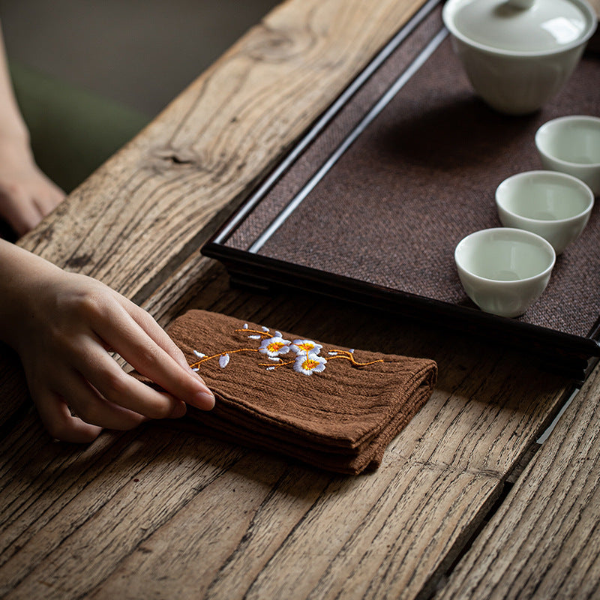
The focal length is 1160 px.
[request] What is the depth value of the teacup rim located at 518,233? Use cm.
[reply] 71.6
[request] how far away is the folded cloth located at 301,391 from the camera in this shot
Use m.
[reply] 0.655
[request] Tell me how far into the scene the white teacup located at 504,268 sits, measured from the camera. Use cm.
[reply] 71.9
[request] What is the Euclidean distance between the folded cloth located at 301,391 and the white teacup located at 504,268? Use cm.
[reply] 15.8
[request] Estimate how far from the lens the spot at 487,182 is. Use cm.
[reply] 80.9
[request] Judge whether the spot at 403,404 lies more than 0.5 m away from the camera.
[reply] Yes
